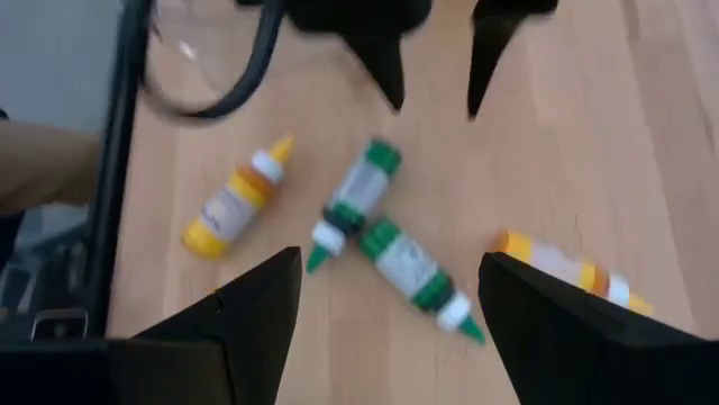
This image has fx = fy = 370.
1. How far forward of the tool tip is the small yellow bottle @ (230,208), along the tool axis? Tell me briefly.
The small yellow bottle @ (230,208): 17.0 centimeters.
2. Should the hand be moved left or right to match up with the green nozzle @ (470,330)? Tell me briefly.
Right.
3. How far forward until the jaws are level with the white cap @ (328,236)? Tell me briefly.
Around 15.7 centimeters to go.
